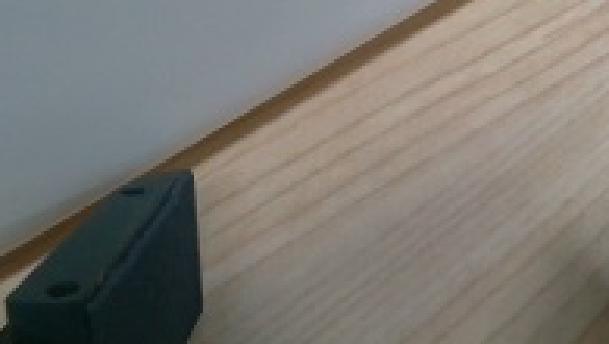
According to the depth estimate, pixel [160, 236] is 8.0 cm from the camera.
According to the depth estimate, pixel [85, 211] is 9.7 cm from the camera.
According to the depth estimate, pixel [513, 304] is 10.4 cm from the camera.
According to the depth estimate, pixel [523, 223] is 11.1 cm from the camera.
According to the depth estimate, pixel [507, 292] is 10.5 cm from the camera.
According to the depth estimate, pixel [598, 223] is 11.0 cm from the camera.
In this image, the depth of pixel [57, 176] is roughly 9.9 cm.
